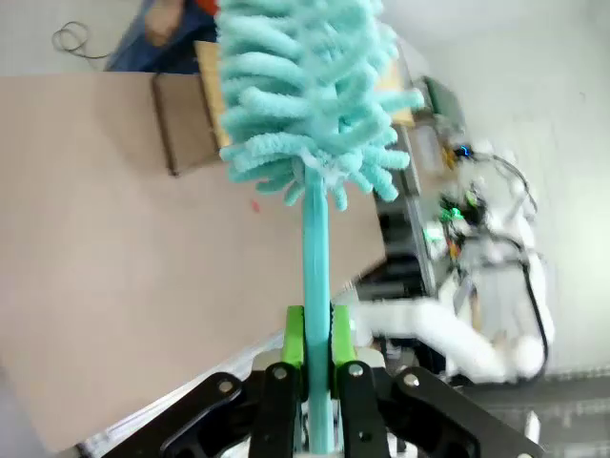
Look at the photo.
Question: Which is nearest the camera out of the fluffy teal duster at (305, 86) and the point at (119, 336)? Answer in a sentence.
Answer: For the fluffy teal duster at (305, 86) versus the point at (119, 336), closer to the camera is the fluffy teal duster at (305, 86).

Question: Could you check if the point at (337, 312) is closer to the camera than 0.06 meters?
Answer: nope

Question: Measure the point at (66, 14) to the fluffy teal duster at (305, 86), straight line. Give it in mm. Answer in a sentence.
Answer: Measured point to point, the point at (66, 14) and the fluffy teal duster at (305, 86) are 1771 millimeters apart.

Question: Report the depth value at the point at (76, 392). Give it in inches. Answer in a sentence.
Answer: Along the camera's viewing axis, the point at (76, 392) is 16.5 inches out.

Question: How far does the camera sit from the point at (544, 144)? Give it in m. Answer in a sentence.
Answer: Measured from the camera, the point at (544, 144) is 3.139 meters away.

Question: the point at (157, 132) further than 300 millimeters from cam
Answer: yep

